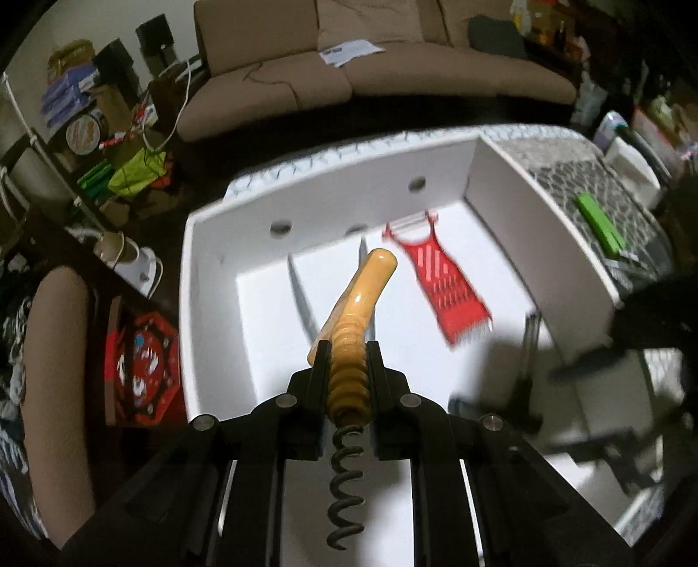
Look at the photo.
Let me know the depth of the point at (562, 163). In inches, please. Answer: 15
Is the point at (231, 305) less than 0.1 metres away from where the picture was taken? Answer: No.
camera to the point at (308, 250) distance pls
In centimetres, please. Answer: 30
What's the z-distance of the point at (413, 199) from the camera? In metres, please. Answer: 0.28
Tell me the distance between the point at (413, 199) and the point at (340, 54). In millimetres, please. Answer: 948
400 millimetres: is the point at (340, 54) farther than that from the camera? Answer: Yes.
